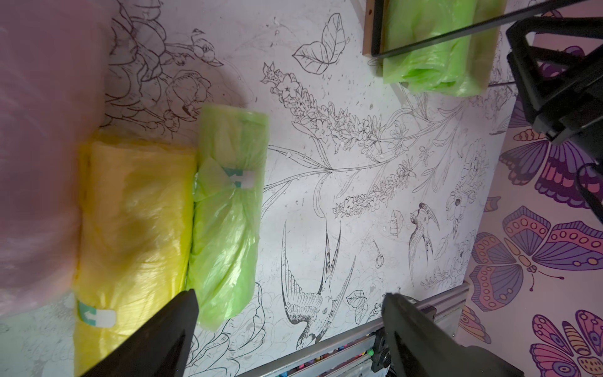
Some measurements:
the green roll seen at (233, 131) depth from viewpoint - 11.9 cm
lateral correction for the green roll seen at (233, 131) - Left
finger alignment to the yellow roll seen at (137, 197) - Left 7.6 cm and up 3.6 cm
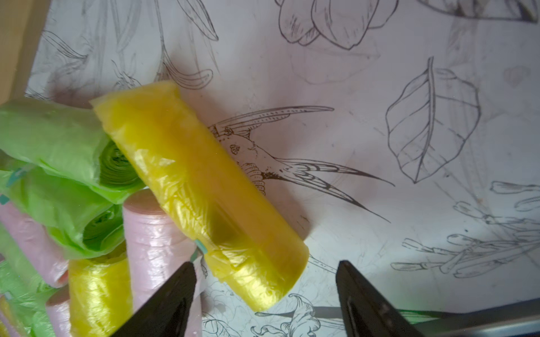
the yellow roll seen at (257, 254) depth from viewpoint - 10.4 cm
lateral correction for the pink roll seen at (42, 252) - Left
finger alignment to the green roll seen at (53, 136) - Left 15.2 cm and up 4.5 cm
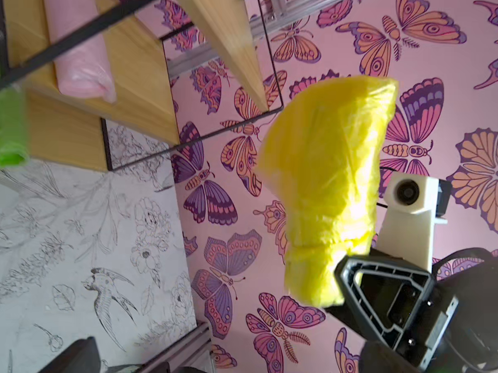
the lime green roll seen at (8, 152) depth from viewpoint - 34.8 cm
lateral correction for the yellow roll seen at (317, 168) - Right
